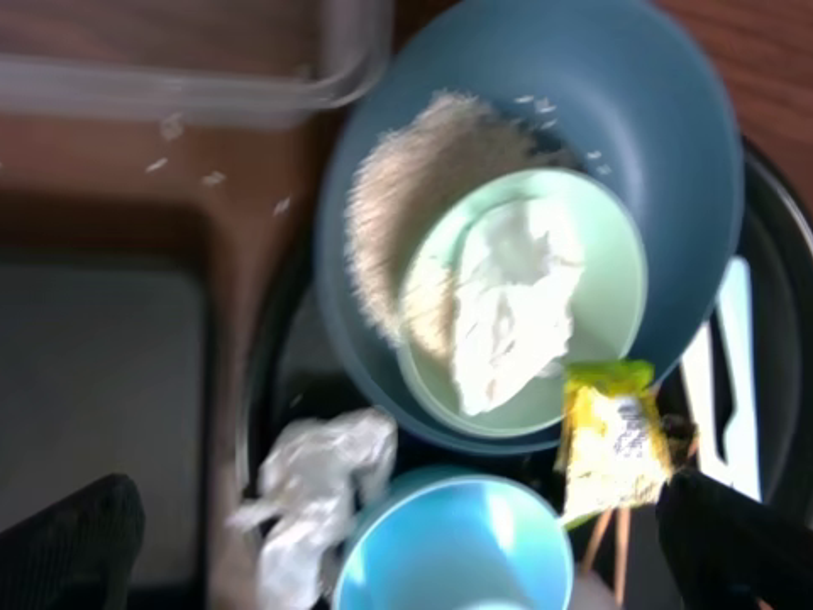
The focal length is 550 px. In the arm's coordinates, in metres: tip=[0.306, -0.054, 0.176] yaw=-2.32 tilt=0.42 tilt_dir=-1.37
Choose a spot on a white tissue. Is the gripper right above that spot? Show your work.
White tissue: pixel (508, 331)
Where the gripper would land: (305, 336)
Gap right in the picture: about 0.084 m
Gap up in the picture: about 0.006 m
Picture right, in the arm's axes = (cos(yaw), sin(yaw)) = (cos(-2.32), sin(-2.32)) = (-0.681, -0.732)
Picture up, in the arm's axes = (-sin(yaw), cos(yaw)) = (0.732, -0.681)
Move = gap right * picture right + gap up * picture up = 0.084 * (-0.681, -0.732) + 0.006 * (0.732, -0.681) = (-0.053, -0.066) m
Target = tip + move = (0.306, -0.054) + (-0.053, -0.066) = (0.253, -0.120) m
Length of the move = sqrt((-0.053)^2 + (-0.066)^2) = 0.085 m
Lined up (within 0.02 m)? 0.085 >= 0.02, so no
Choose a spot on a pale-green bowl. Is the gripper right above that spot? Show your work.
Pale-green bowl: pixel (600, 255)
Where the gripper would land: (305, 336)
Gap right in the picture: about 0.133 m
Gap up in the picture: about 0.040 m
Picture right, in the arm's axes = (cos(yaw), sin(yaw)) = (cos(-2.32), sin(-2.32)) = (-0.681, -0.732)
Picture up, in the arm's axes = (-sin(yaw), cos(yaw)) = (0.732, -0.681)
Move = gap right * picture right + gap up * picture up = 0.133 * (-0.681, -0.732) + 0.040 * (0.732, -0.681) = (-0.061, -0.125) m
Target = tip + move = (0.306, -0.054) + (-0.061, -0.125) = (0.245, -0.179) m
Length of the move = sqrt((-0.061)^2 + (-0.125)^2) = 0.139 m
Lined up (within 0.02 m)? 0.139 >= 0.02, so no
